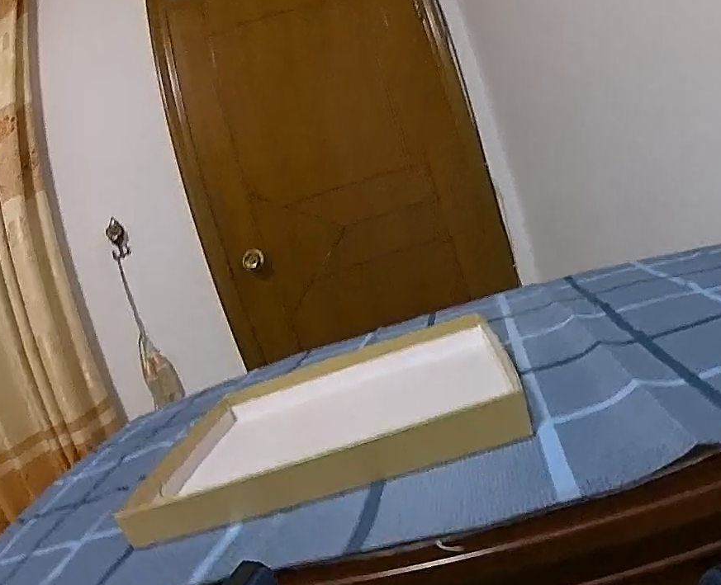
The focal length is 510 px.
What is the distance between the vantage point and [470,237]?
5.273 ft

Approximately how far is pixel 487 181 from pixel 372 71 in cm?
52.7

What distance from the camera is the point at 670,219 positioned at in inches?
34.32

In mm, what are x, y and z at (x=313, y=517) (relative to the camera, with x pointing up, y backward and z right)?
(-131, -282, -32)

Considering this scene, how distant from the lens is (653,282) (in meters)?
0.54

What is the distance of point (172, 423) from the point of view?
27.84 inches

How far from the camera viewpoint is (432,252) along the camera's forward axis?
1592mm

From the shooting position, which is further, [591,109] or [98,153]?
[98,153]

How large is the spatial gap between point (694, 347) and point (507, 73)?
4.198ft

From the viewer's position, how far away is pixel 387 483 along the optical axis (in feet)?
0.95

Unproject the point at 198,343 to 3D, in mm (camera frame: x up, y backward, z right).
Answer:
(-132, -1510, -501)

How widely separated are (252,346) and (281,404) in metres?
1.02

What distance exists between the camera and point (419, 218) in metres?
1.58

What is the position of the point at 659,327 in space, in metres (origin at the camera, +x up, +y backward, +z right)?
(-0.021, -0.385, 0.255)

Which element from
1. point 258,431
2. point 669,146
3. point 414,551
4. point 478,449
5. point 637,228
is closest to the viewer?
point 414,551

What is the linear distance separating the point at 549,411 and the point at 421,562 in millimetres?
146

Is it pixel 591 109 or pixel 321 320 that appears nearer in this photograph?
pixel 591 109

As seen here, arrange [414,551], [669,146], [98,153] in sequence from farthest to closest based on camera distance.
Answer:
[98,153]
[669,146]
[414,551]

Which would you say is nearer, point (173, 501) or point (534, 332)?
point (173, 501)

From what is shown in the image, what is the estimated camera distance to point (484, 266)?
1.61 metres

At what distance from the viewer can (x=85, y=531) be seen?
0.41 m

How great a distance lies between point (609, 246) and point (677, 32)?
1.920 feet

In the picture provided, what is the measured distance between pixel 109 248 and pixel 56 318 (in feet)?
0.86
